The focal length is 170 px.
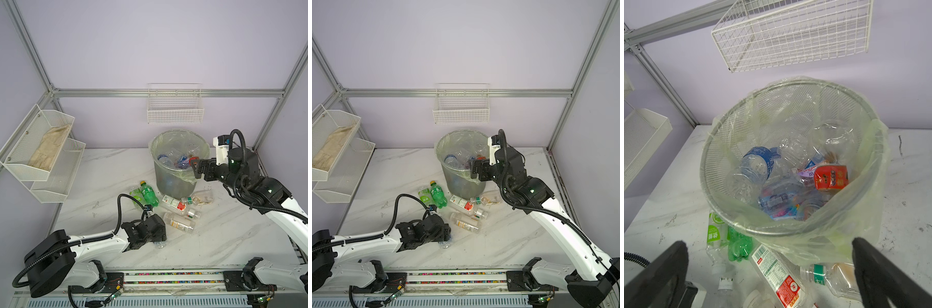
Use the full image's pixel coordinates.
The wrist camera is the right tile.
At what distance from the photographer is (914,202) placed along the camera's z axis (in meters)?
0.43

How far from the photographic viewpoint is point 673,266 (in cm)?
8.1

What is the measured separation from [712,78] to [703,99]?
139mm

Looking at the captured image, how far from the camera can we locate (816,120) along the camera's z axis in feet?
1.16

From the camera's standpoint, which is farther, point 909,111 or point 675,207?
point 675,207

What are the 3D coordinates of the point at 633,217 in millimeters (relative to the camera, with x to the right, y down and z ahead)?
(-559, 229, 641)

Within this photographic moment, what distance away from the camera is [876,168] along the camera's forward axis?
0.19 metres

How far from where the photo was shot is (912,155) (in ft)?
1.60

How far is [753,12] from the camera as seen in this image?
40.3 cm

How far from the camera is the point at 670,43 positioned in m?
0.55

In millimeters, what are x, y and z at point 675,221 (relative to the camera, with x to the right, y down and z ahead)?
(-340, 208, 556)

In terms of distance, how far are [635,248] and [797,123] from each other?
0.63m

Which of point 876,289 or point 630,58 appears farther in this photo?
point 630,58

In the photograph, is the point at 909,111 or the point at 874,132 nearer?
the point at 874,132

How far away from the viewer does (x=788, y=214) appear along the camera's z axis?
0.33 meters

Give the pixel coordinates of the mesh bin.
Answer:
(705, 171)

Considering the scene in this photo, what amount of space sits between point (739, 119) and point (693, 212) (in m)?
0.39

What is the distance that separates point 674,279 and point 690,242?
1.662ft
